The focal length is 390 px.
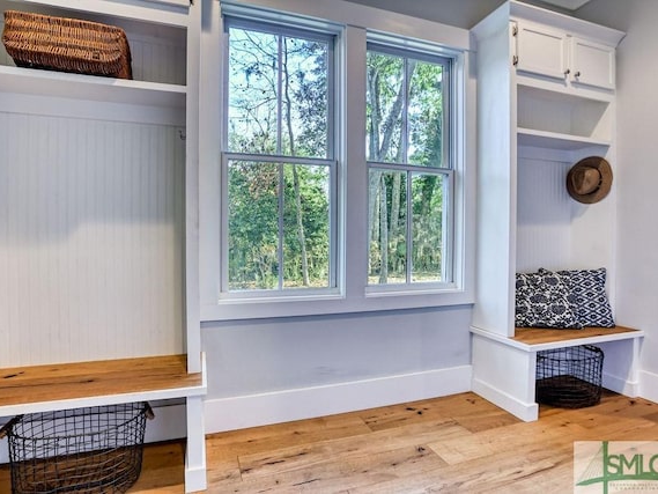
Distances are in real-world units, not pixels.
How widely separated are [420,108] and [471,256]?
3.45 feet

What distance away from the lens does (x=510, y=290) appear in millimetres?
2381

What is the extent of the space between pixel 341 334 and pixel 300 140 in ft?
3.93

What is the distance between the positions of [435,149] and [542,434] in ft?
5.95

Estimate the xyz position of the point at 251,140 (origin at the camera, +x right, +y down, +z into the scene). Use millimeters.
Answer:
(-443, -609, 2253)

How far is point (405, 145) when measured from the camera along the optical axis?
2.59 metres

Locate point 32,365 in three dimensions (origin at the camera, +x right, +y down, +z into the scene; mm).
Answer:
(-1412, 563, 1880)

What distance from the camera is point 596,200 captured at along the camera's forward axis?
9.19 feet

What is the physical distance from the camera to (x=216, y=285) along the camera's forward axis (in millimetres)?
2091

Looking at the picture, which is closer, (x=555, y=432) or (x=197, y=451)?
(x=197, y=451)

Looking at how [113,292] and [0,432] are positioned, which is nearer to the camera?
[0,432]

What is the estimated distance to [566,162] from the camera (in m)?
2.99

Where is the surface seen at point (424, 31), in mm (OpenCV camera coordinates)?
(606, -1358, 2483)

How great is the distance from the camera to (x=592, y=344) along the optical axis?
2.61 m

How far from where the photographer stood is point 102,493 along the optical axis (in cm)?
163

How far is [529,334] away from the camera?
244 cm

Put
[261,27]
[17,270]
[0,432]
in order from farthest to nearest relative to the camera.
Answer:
[261,27]
[17,270]
[0,432]

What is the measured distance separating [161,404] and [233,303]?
0.62 metres

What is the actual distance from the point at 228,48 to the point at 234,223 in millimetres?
981

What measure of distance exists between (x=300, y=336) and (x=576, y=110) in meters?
2.64

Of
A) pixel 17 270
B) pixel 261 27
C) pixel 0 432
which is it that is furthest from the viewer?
pixel 261 27

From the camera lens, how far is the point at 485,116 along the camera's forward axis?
256cm

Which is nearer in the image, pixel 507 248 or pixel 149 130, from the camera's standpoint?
pixel 149 130
